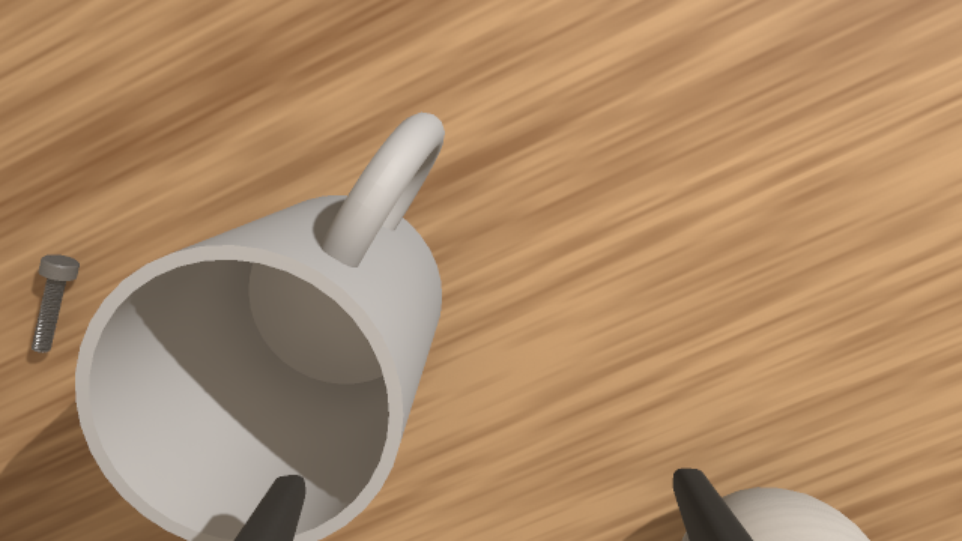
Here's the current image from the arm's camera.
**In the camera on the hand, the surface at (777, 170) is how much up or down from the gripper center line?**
0.033m up

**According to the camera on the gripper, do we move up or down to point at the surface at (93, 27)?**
up

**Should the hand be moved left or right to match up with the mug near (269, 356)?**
left

